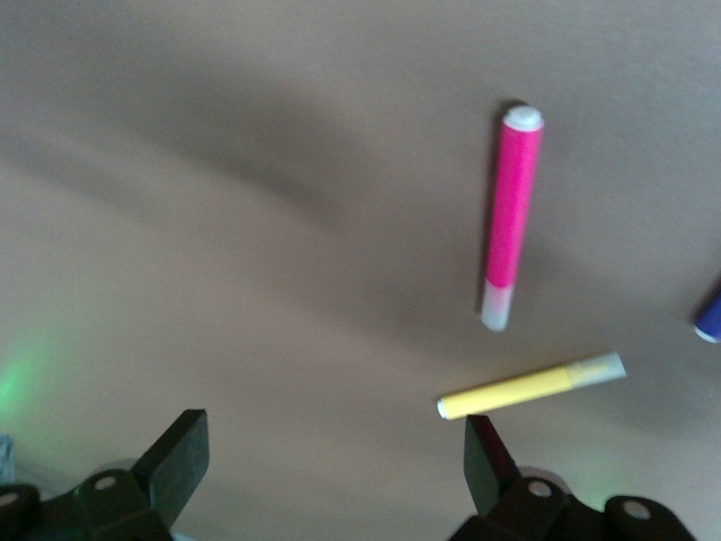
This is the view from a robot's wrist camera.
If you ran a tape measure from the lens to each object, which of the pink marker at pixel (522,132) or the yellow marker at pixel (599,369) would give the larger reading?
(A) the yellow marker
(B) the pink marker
A
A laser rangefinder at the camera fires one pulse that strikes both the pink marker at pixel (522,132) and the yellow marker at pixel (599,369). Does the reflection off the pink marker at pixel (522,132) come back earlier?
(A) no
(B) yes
B
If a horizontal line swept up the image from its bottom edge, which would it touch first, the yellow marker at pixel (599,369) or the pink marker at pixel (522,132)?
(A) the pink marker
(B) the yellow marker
B
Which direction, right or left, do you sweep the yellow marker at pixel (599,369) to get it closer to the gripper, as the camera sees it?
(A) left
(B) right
A
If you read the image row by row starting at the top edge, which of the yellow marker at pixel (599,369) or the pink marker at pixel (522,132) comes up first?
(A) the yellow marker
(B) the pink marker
B
